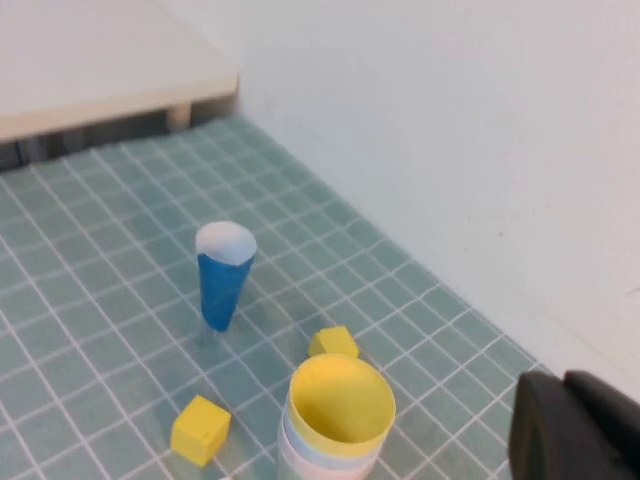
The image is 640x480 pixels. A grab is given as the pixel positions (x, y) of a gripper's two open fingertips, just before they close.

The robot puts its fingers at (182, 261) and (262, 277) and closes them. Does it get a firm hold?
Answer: Yes

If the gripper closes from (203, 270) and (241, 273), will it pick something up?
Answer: No

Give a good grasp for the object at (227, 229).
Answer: [[182, 259], [263, 270]]

